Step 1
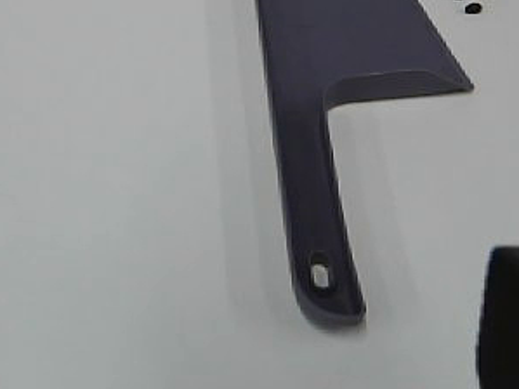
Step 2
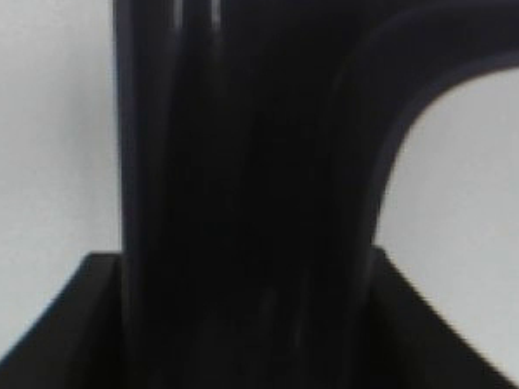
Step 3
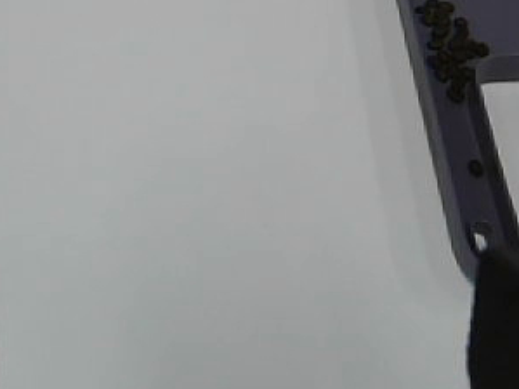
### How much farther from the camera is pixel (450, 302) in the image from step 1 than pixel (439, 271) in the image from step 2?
18.6 centimeters

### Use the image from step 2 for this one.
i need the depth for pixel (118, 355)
10.7 centimeters

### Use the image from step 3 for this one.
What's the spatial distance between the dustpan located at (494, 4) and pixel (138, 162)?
22.7 centimeters

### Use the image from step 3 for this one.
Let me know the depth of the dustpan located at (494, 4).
49.3 centimeters

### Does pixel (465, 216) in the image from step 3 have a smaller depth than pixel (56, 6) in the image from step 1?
yes

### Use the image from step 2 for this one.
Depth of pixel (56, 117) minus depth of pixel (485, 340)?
-3.1 centimeters

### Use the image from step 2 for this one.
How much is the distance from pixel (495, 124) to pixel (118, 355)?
11.8 centimeters

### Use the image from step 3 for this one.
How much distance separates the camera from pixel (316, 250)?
40.6 centimeters

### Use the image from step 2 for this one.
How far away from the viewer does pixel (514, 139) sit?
19.7 centimeters

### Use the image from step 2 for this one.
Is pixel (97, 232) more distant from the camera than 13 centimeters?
yes

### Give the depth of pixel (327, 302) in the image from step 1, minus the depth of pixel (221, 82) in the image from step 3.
-7.7 centimeters

